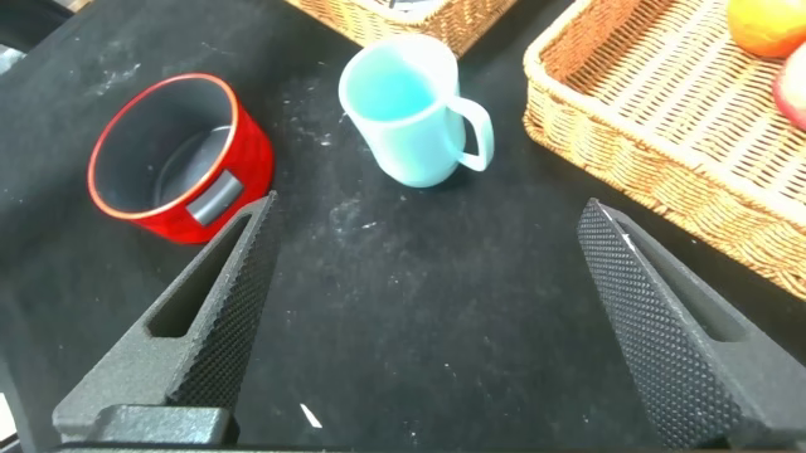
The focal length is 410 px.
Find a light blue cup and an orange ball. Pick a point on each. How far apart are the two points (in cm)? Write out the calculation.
Light blue cup: pixel (404, 106), depth ≈ 31.5 cm
Orange ball: pixel (765, 20), depth ≈ 27.6 cm
Difference in the image plane ≈ 25.0 cm
Depth difference = 31.5 - 27.6 = 3.9 cm
Total distance = √(difference in the image plane² + depth difference²) = √(25.0² + 3.9²) = 25.3 cm
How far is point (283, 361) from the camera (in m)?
0.314
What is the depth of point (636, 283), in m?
0.093
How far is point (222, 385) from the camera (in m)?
0.084
